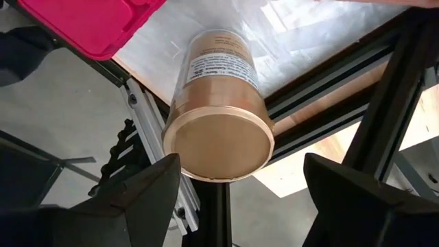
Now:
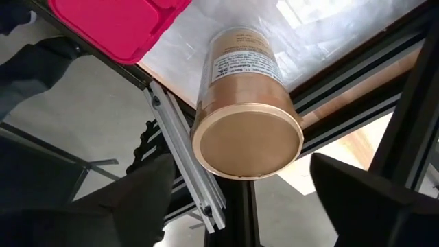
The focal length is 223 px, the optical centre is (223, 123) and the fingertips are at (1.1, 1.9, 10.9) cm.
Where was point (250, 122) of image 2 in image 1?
[222, 125]
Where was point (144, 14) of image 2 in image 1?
[116, 10]
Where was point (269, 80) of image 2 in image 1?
[243, 84]
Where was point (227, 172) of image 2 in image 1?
[199, 174]
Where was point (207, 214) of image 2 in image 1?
[180, 216]
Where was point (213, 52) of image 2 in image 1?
[191, 52]
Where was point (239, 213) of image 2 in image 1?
[213, 215]
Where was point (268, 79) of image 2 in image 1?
[243, 83]
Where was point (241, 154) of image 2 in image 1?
[213, 156]
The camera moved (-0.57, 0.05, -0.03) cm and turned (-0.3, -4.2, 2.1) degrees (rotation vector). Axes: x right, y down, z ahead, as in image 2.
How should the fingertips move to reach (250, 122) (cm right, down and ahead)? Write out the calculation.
Match in image 1: (222, 125)
Lens distortion: small
Without the rotation = (222, 125) rotated by (0.3, 4.2, -2.1) degrees = (238, 124)
Disparity in x = 238 - 250 = -12 px
Pixels from centre = 238 - 223 = 15 px
Depth = (focal length · move right - pixels from centre · move ahead) / disparity = (223 · (-0.57) - 15 · (-0.03)) / (-12) = (-127.11 - (-0.45)) / (-12) = -126.66 / (-12) = 10.6 cm
Right of the camera = (x - centre x) · depth / focal length = (250 - 223) · 10.6 / 223 = 1.3 cm
Down from the camera = (y - centre y) · depth / focal length = (122 - 123) · 10.6 / 223 = 0.0 cm
Offset = (right, down, depth) - fingertips = (1.3, 0.0, 10.6) - (1.1, 1.9, 10.9) = (0.2, -1.9, -0.3) cm
Between the fingers? no
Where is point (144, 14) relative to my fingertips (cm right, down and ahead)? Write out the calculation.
Match in image 1: (116, 10)
Lens distortion: small
Without the rotation = (116, 10) rotated by (0.3, 4.2, -2.1) degrees = (131, 16)
Disparity in x = 131 - 144 = -13 px
Pixels from centre = 131 - 223 = -92 px
Depth = (focal length · move right - pixels from centre · move ahead) / disparity = (223 · (-0.57) - (-92) · (-0.03)) / (-13) = (-127.11 - 2.76) / (-13) = -129.87 / (-13) = 10.0 cm
Right of the camera = (x - centre x) · depth / focal length = (144 - 223) · 10.0 / 223 = -3.5 cm
Down from the camera = (y - centre y) · depth / focal length = (14 - 123) · 10.0 / 223 = -4.9 cm
Offset = (right, down, depth) - fingertips = (-3.5, -4.9, 10.0) - (1.1, 1.9, 10.9) = (-4.6, -6.8, -0.9) cm
Between the fingers? no
